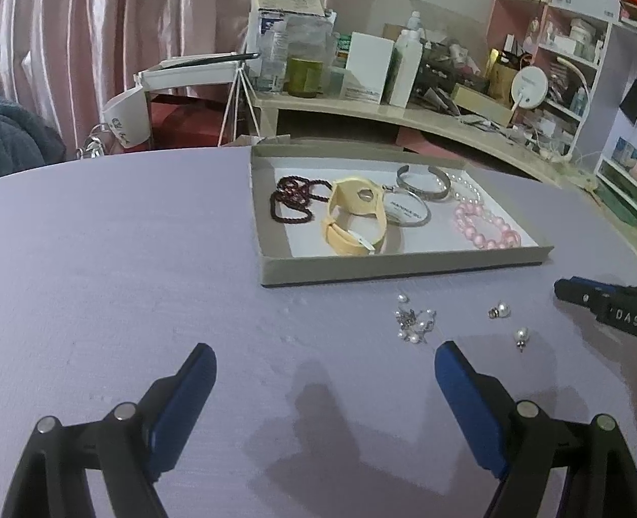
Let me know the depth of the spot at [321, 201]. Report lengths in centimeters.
Around 30.3 centimeters.

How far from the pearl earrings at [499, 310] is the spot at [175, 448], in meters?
roughly 0.235 meters

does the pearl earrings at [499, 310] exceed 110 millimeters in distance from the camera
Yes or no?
Yes

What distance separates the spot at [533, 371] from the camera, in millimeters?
179 millimeters or so.

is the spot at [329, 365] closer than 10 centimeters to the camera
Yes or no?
No

